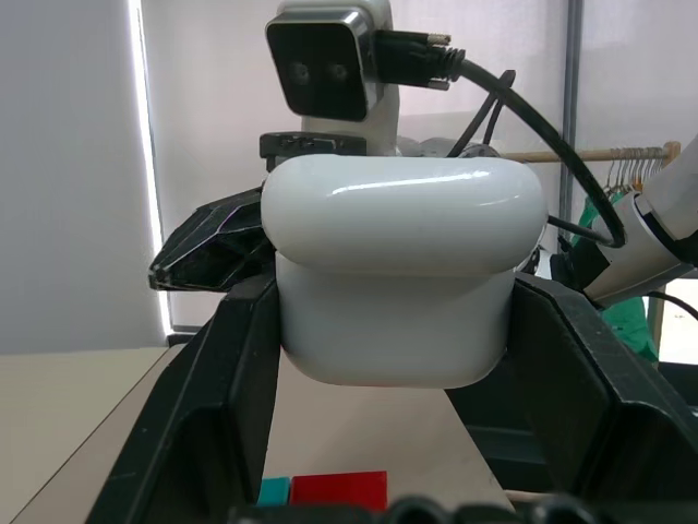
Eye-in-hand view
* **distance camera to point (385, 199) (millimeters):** 74
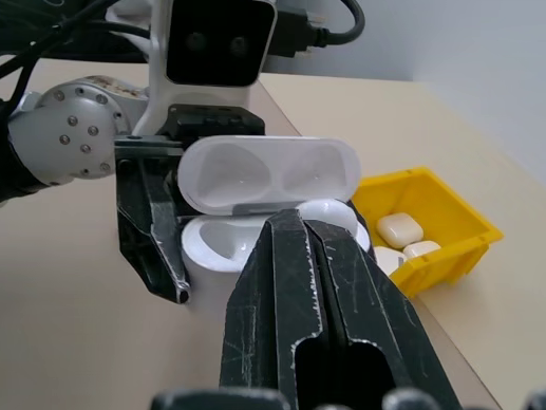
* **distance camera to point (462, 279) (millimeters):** 455
